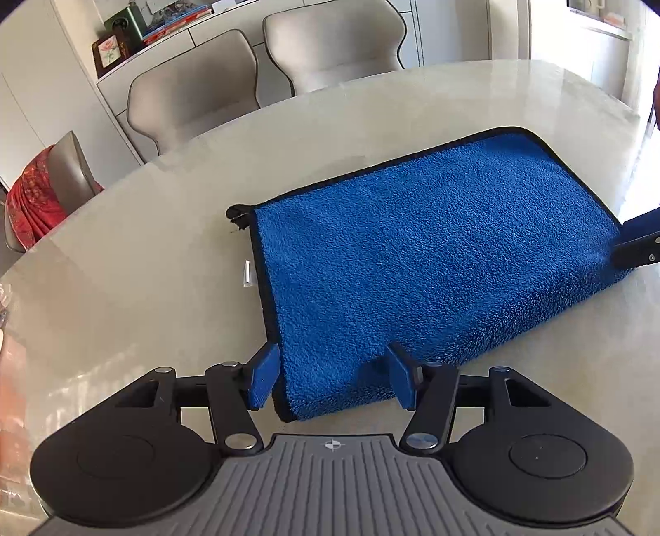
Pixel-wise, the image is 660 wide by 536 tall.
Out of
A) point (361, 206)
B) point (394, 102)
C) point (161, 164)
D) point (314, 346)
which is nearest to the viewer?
point (314, 346)

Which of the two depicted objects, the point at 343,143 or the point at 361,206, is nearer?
the point at 361,206

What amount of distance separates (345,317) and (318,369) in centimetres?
3.5

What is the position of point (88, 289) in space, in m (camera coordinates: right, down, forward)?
(-0.288, 0.014, 0.281)

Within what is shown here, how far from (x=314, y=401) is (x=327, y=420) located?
0.017 metres

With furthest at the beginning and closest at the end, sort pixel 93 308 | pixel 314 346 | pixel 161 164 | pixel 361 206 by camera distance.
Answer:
pixel 161 164, pixel 93 308, pixel 361 206, pixel 314 346

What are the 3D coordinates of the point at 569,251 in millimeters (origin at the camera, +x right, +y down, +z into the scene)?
(164, -19, 166)

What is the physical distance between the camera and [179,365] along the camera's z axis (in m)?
0.197

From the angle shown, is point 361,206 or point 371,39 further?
point 371,39

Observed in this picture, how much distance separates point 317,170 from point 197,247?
0.450ft

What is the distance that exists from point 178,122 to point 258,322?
3.078 feet

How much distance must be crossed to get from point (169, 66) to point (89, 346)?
92.3 centimetres

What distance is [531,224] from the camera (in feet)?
0.617

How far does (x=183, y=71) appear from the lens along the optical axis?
2.358 ft

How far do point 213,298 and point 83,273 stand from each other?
244mm

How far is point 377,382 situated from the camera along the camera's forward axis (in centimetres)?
15.2

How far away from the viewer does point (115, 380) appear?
0.658 feet

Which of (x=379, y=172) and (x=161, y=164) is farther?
(x=161, y=164)

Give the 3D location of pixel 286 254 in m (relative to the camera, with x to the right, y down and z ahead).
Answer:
(-0.033, -0.017, 0.218)

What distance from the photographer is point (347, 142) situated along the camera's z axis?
0.313 m

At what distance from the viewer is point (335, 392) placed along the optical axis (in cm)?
15.3

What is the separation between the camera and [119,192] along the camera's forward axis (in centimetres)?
40.6

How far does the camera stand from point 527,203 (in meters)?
0.200
